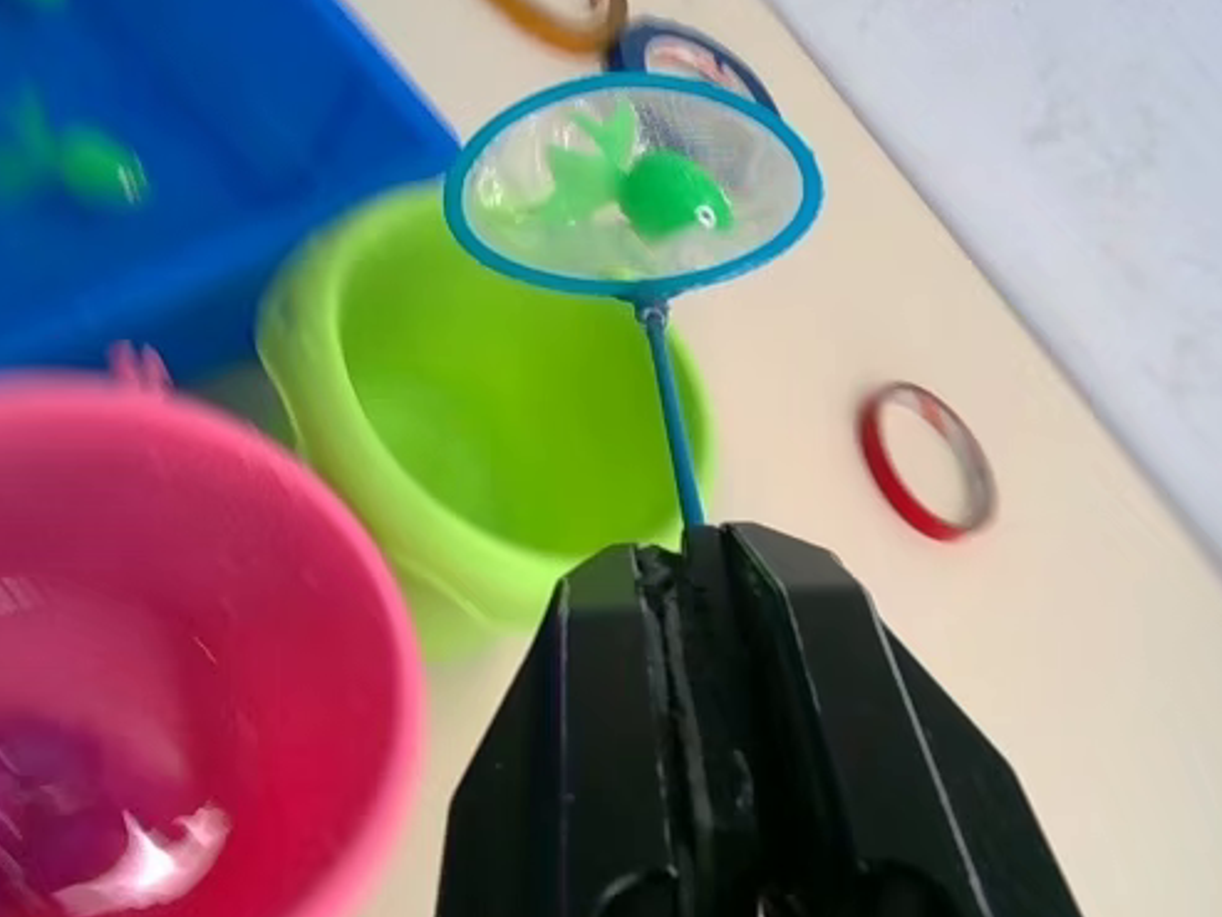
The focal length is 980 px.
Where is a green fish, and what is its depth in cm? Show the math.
Position in the image: (660, 192)
Endpoints: (550, 150), (726, 192)
Size in the image = sqrt((726 - 550)^2 + (192 - 150)^2) = 181 px
Real size: about 3.7 cm
Depth = focal length * real size / size in the image = 980 * 3.7 / 181 = 20.0 cm
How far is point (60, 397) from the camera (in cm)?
16.7
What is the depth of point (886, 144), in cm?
60.5
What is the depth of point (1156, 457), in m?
0.626
